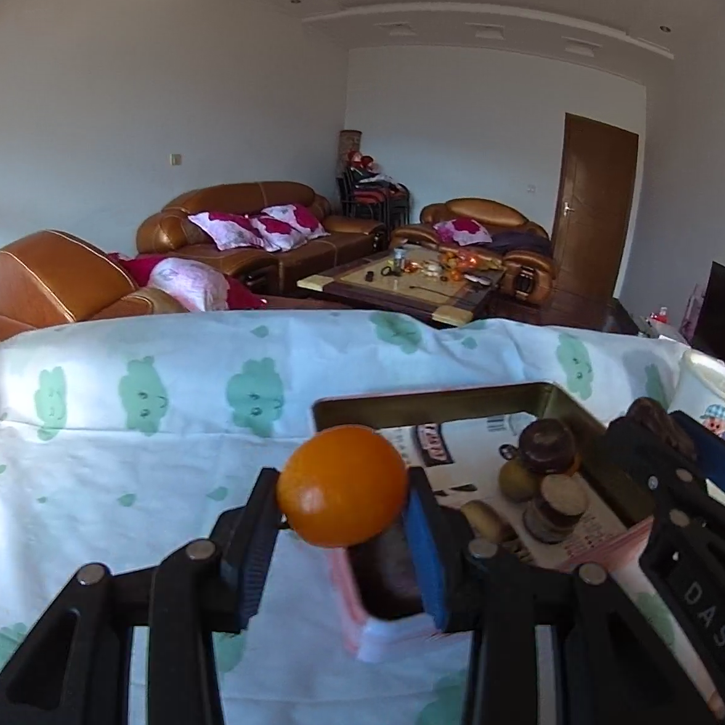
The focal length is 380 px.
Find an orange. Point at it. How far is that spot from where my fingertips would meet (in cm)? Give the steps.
Where the fingertips would meet: at (340, 481), depth ≈ 13.1 cm
Orange: at (344, 483), depth ≈ 9.7 cm
Forward = object depth − fingertip depth = 9.7 − 13.1 = -3.4 cm
Right of the fingertips ≈ 0.1 cm
Down from the fingertips ≈ -0.8 cm
Total distance = √(forward² + right² + down²) = √((-3.4)² + 0.1² + (-0.8)²) = 3.5 cm
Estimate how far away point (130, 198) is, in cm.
205.7
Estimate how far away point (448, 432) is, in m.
0.275
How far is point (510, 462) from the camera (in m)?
0.227
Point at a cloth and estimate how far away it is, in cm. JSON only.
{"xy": [179, 408], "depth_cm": 27.3}
